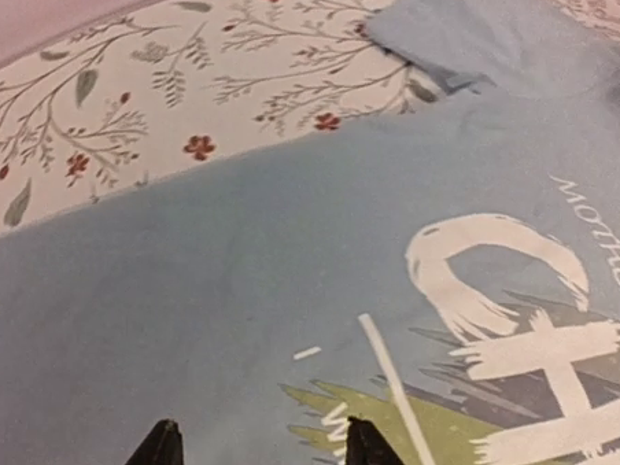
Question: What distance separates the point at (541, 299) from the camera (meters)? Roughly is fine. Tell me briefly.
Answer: From the viewpoint of this photo, the point at (541, 299) is 0.23m away.

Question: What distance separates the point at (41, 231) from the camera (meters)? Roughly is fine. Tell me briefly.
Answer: From the viewpoint of this photo, the point at (41, 231) is 0.22m away.

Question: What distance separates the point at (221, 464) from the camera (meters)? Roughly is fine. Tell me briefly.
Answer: From the viewpoint of this photo, the point at (221, 464) is 0.18m away.

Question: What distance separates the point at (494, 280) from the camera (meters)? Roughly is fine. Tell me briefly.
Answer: From the viewpoint of this photo, the point at (494, 280) is 0.23m away.

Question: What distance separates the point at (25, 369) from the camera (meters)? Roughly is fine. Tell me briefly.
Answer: From the viewpoint of this photo, the point at (25, 369) is 0.19m away.

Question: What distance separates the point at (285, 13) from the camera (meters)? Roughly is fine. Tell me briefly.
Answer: From the viewpoint of this photo, the point at (285, 13) is 0.31m away.

